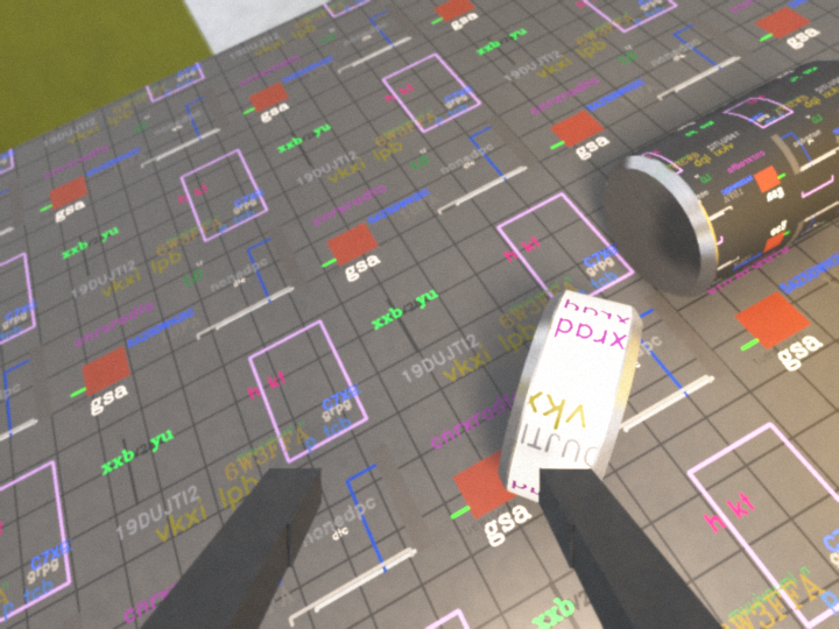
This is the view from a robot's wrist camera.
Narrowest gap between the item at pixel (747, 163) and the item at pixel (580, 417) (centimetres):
3.9
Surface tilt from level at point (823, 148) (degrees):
31
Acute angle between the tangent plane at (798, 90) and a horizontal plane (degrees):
16
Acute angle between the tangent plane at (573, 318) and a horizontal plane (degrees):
22
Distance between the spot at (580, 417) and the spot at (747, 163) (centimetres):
13.5
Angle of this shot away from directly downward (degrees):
29
